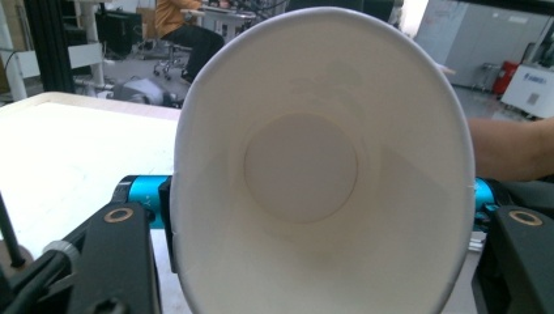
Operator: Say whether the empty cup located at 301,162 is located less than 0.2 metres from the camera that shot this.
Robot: yes
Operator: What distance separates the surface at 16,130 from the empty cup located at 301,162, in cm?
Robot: 49.6 centimetres
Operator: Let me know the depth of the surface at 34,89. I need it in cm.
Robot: 176.7 centimetres
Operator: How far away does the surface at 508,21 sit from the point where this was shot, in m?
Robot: 3.959 metres
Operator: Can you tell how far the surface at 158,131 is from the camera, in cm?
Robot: 47.9 centimetres
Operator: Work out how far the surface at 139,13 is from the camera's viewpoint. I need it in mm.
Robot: 3611 millimetres
